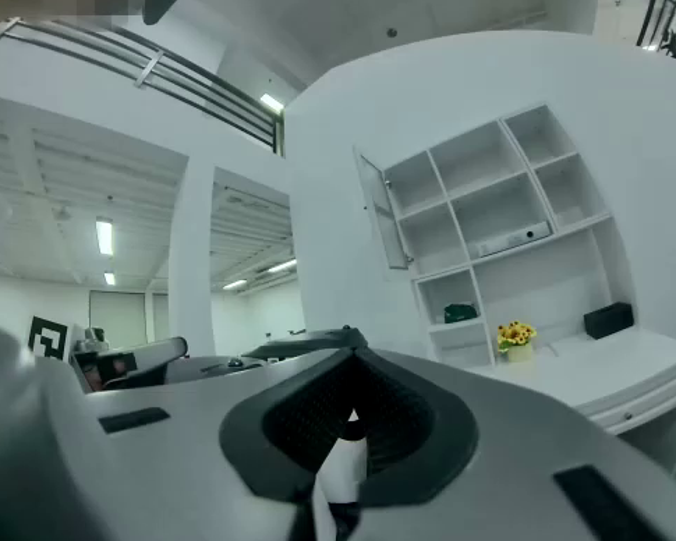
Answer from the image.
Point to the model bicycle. no model bicycle in this image
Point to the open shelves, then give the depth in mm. x=508, y=216, 899 mm
